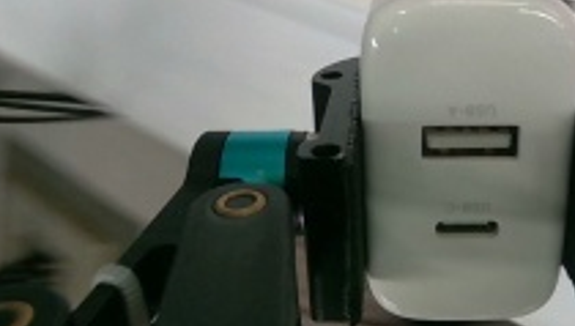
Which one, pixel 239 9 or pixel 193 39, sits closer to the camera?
pixel 239 9

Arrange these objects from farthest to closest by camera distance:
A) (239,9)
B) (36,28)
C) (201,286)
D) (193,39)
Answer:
(36,28)
(193,39)
(239,9)
(201,286)

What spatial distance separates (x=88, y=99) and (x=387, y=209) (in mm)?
402

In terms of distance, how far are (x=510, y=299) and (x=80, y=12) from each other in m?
0.41

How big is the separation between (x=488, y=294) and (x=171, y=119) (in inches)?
13.16

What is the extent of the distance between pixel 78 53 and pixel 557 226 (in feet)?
1.38

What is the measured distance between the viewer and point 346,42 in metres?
0.32

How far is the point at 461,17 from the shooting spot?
0.08m

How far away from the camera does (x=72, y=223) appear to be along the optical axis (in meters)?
1.64

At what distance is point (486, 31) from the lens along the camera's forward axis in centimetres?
8.2

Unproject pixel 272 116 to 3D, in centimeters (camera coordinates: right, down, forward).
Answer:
(-0.7, -2.8, 35.9)

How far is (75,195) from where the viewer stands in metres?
1.61

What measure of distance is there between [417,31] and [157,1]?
0.34 metres

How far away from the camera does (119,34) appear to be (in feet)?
1.39

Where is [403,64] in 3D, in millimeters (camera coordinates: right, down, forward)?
(17, -15, 87)

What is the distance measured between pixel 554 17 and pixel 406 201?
0.04 m

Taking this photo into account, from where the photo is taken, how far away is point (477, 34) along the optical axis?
0.271 feet

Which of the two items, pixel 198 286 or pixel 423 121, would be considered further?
pixel 423 121

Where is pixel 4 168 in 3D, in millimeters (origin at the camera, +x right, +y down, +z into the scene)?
(-758, 7, 1789)

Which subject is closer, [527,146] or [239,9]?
[527,146]

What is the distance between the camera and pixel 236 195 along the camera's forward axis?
0.08 metres

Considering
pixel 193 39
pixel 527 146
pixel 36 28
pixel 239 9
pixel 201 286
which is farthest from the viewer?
pixel 36 28

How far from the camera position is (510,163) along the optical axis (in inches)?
3.53
